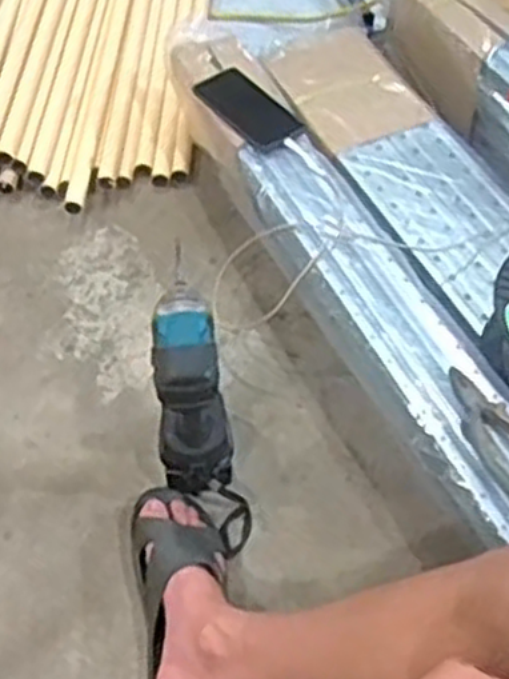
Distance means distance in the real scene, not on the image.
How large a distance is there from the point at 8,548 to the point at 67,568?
7.3cm

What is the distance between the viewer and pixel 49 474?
43.21 inches

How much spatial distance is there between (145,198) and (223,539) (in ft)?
1.82

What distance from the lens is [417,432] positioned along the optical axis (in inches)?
37.78

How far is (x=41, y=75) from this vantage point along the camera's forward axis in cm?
144.9

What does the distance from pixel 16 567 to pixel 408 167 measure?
70.2 centimetres

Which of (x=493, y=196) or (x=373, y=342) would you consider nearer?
(x=373, y=342)

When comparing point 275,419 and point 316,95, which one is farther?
point 316,95

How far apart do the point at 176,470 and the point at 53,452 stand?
175 millimetres

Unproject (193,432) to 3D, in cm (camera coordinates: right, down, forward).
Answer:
(-6.4, 9.9, 101.3)

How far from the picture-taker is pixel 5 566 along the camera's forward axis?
1031 mm

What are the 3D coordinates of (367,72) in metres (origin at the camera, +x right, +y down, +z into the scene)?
(0.162, -0.384, 1.376)

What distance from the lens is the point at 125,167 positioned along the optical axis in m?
1.38

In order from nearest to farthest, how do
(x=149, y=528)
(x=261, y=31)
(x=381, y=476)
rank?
1. (x=149, y=528)
2. (x=381, y=476)
3. (x=261, y=31)

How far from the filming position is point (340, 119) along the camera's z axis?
4.414ft

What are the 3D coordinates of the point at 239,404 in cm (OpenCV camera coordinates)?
(-1.8, 7.8, 114.5)

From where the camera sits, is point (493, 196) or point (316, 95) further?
point (316, 95)

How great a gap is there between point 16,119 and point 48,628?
746 mm

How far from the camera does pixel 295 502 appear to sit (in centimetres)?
106.4

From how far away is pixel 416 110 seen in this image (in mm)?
1340

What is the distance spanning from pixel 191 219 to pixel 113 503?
458 millimetres

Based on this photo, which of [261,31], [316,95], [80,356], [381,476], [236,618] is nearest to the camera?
[236,618]

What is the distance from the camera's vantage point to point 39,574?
1.02 m
